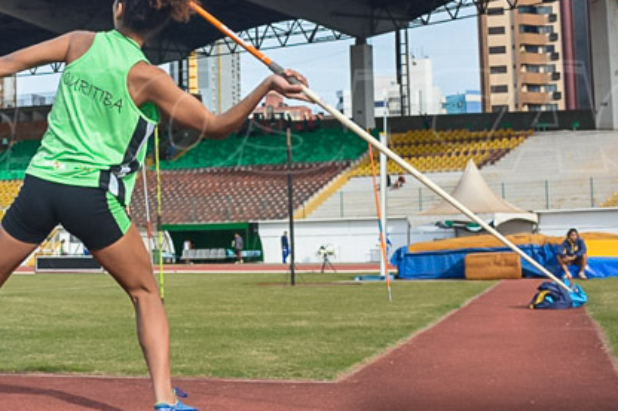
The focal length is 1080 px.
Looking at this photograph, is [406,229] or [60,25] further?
[60,25]

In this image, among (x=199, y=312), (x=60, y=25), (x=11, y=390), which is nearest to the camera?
(x=11, y=390)

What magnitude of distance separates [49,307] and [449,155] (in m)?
31.9

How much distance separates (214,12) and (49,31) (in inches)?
358

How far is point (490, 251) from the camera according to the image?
2825 centimetres

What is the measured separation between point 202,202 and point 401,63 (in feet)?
42.1

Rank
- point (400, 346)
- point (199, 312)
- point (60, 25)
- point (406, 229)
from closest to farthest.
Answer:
point (400, 346)
point (199, 312)
point (406, 229)
point (60, 25)

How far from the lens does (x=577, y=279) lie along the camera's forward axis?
22.3 metres

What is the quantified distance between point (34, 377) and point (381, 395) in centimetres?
246

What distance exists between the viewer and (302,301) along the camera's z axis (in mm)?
17760

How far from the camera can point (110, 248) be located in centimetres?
533

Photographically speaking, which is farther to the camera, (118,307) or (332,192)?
(332,192)

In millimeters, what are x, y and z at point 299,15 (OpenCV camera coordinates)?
(-406, -8212, 46665)

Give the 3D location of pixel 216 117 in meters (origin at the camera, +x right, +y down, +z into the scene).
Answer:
(-0.46, -0.44, 5.40)

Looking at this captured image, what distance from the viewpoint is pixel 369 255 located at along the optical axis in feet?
130

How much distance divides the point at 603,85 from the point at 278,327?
3447cm

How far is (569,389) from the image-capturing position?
663 cm

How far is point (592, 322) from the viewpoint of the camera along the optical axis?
12227mm

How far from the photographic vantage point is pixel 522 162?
43.5 metres

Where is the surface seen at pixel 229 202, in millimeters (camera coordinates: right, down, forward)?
(-3191, -117, 43444)

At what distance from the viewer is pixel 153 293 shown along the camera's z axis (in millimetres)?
5481

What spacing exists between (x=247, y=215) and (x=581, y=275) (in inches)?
774
